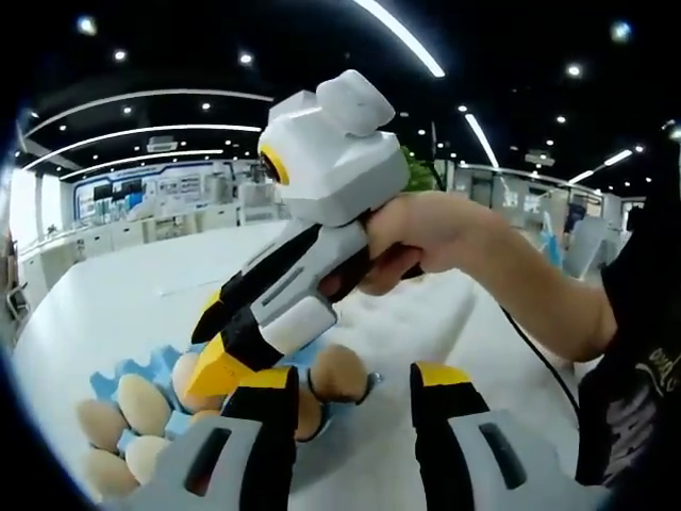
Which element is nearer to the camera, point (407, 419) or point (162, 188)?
point (407, 419)

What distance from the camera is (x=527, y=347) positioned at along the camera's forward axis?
203mm

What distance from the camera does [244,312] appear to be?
101 mm

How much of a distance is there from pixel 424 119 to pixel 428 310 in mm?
4792

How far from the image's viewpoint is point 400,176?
0.367 feet

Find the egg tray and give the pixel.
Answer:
(105, 389)

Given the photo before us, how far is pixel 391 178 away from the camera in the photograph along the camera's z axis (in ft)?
0.35

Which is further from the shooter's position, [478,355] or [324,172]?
[478,355]

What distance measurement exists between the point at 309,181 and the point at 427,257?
0.285ft

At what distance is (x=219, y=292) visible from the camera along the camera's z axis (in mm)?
142

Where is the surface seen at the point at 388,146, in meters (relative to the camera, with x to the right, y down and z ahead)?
(0.020, -0.058, 0.104)

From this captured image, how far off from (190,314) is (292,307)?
26.9cm

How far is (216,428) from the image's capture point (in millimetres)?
44

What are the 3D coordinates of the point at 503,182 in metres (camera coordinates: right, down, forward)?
(4.260, -2.144, 4.889)

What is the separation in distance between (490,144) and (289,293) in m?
5.91

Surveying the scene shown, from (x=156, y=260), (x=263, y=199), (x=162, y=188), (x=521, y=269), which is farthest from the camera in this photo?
(x=162, y=188)

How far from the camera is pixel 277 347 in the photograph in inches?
3.69

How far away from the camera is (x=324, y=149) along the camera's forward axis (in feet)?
0.31
